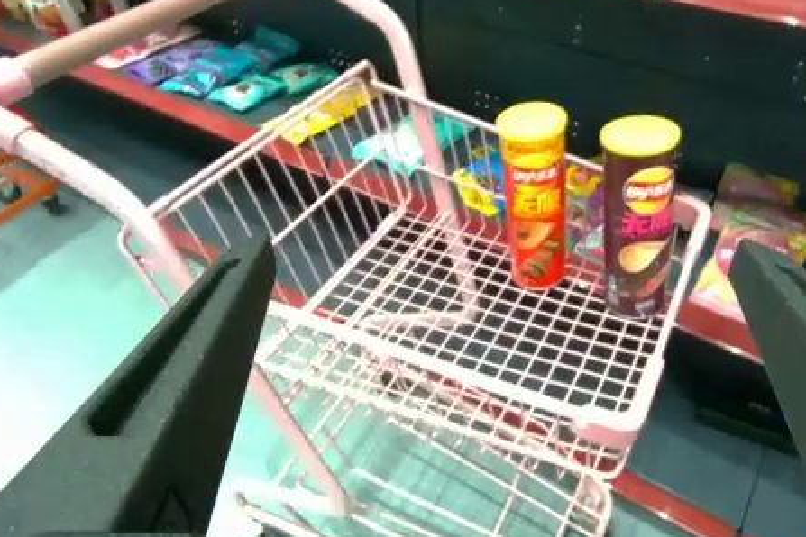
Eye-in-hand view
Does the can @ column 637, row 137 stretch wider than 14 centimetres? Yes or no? no
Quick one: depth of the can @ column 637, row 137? 20.6 inches
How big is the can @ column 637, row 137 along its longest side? 8.2 inches
